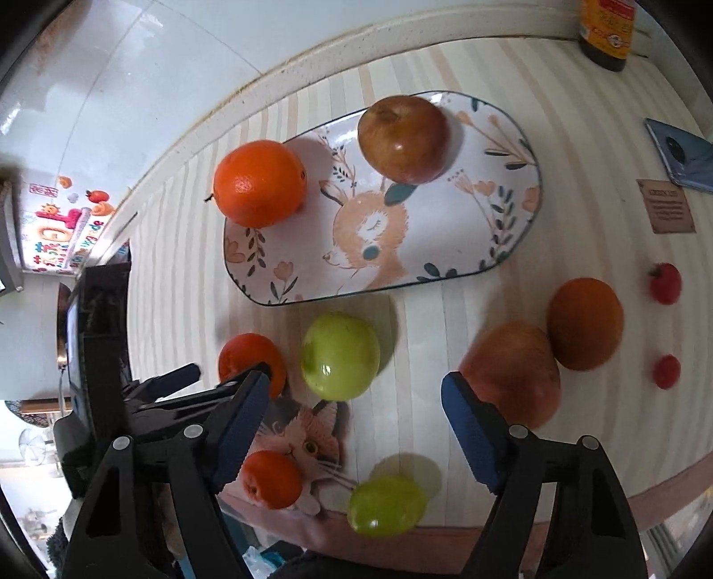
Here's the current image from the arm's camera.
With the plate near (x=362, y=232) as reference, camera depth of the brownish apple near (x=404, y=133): closer.
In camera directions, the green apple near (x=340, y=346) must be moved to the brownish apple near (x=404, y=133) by 4 centimetres right, 13 centimetres up and 3 centimetres back.
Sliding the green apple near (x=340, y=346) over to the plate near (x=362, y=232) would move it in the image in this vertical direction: up.
